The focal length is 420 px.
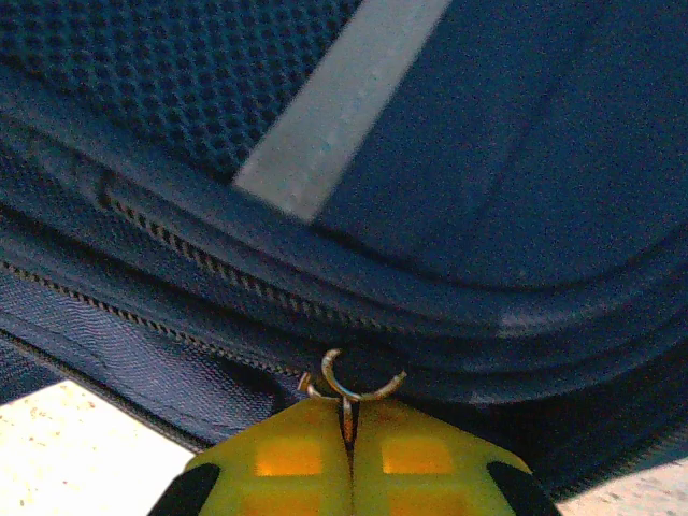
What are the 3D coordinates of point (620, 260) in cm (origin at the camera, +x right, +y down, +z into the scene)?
(5.4, 0.0, 8.2)

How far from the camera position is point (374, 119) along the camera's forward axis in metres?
0.077

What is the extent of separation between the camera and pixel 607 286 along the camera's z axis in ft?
0.263

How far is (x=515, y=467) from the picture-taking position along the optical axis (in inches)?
2.44

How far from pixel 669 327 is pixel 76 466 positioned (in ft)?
0.620

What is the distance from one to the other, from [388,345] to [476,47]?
60mm

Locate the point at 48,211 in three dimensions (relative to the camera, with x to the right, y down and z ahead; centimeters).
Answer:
(-5.3, -0.9, 7.4)

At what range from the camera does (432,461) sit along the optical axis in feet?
0.230

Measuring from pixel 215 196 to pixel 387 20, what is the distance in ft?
0.152

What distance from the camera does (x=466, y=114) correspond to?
0.263ft

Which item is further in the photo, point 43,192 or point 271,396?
point 271,396

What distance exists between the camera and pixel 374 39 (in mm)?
79

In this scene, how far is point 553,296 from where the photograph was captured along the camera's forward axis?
0.256ft

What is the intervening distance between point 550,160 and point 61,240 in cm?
9.4

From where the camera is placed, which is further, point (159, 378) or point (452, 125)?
point (159, 378)

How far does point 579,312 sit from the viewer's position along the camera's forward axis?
7.8cm

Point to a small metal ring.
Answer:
(360, 378)
